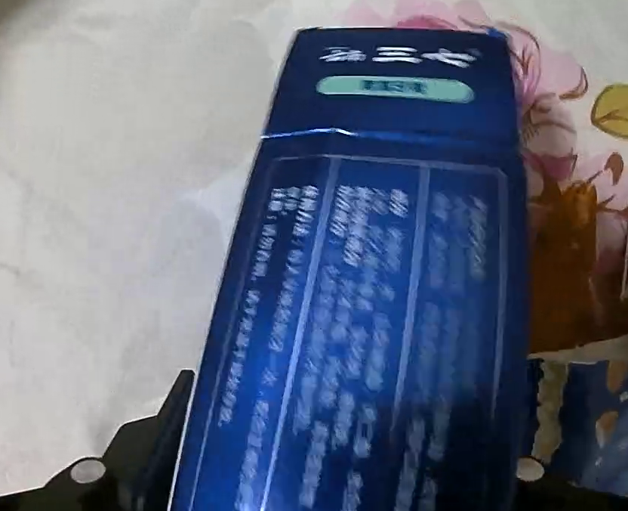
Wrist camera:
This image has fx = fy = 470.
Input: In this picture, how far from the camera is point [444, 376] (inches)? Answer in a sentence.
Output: Along the camera's viewing axis, point [444, 376] is 2.7 in out.
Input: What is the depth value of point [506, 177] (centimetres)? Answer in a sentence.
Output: The estimated depth of point [506, 177] from the camera is 8.1 cm.
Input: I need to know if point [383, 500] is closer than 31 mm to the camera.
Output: no
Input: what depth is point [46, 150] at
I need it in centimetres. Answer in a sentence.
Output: The depth of point [46, 150] is 12.3 cm.
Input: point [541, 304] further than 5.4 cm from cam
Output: yes
